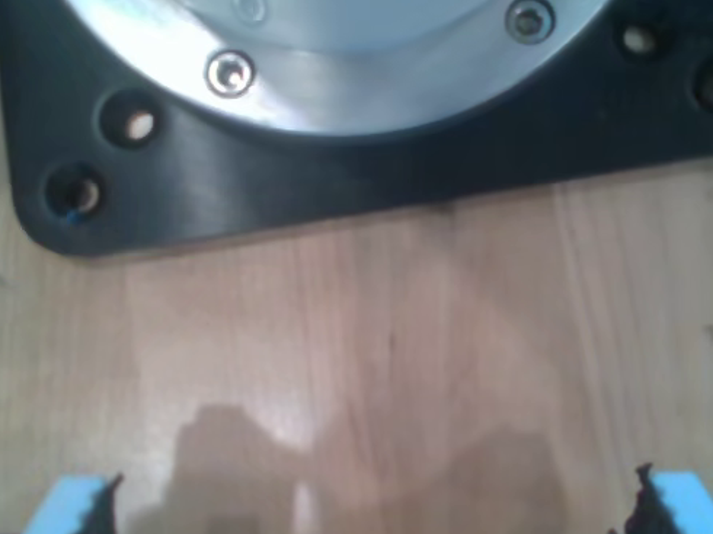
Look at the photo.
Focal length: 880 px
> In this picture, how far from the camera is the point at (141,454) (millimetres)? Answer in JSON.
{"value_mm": 175}
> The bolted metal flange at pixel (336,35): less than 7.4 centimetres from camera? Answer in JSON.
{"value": false}
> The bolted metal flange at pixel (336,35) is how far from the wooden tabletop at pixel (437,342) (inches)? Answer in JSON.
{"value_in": 2.6}
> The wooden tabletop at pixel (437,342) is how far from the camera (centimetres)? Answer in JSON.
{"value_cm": 17.0}
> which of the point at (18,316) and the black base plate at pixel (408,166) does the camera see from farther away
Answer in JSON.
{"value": "point at (18,316)"}
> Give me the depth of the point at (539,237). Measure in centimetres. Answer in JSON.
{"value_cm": 16.9}
